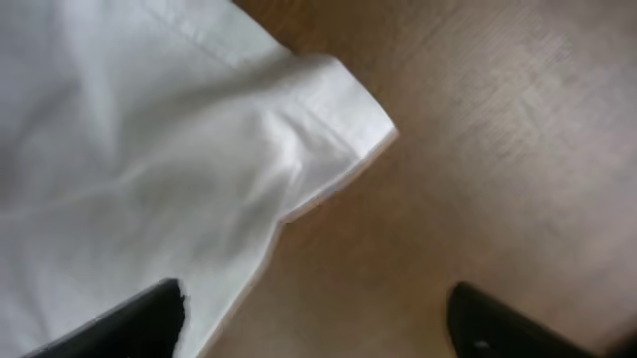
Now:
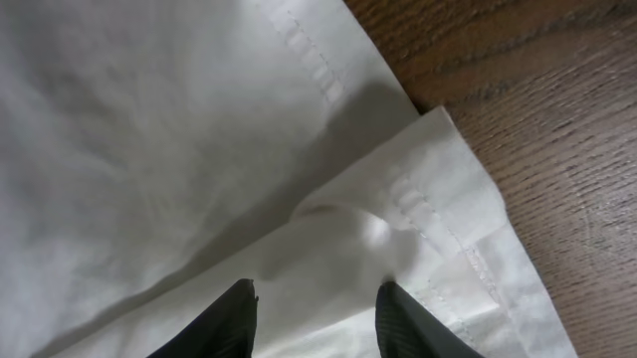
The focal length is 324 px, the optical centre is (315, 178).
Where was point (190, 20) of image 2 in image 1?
out of view
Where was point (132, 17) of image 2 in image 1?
out of view
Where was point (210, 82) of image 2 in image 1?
out of view
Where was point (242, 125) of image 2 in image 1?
out of view
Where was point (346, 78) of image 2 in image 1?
out of view
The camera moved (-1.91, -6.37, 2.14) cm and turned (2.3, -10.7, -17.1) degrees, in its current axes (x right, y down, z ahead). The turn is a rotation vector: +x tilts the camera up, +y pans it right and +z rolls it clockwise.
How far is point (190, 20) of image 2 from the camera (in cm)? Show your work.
Same point in image 1: out of view, so can't triangulate
Estimated depth ≈ 10.2 cm
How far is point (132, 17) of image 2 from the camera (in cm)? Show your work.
Same point in image 1: out of view, so can't triangulate
Estimated depth ≈ 10.6 cm
